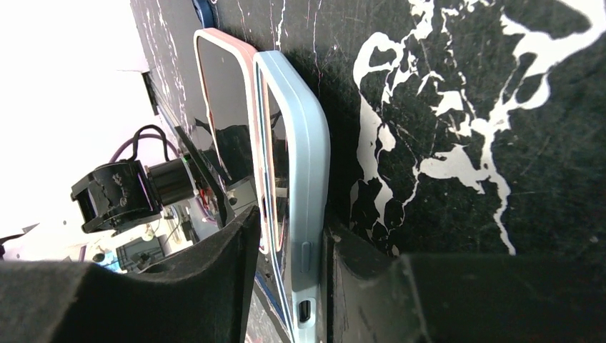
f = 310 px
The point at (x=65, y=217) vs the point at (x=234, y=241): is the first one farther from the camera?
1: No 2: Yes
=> 2
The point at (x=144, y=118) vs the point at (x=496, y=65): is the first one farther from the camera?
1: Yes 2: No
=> 1
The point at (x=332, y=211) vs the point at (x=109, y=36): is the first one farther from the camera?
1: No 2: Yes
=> 1
